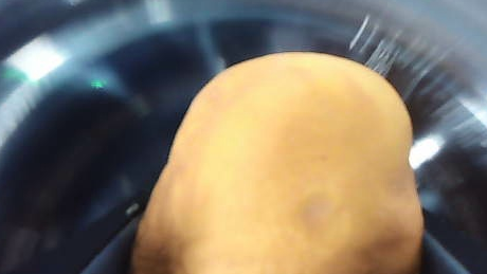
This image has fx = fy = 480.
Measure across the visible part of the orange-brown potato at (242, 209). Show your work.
Real size ≈ 6.1 cm
Edge pixels: (146, 209), (420, 209)
Apparent size = 420 - 146 = 274 px
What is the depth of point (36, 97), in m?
0.18
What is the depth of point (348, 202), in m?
0.09
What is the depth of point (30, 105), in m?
0.18
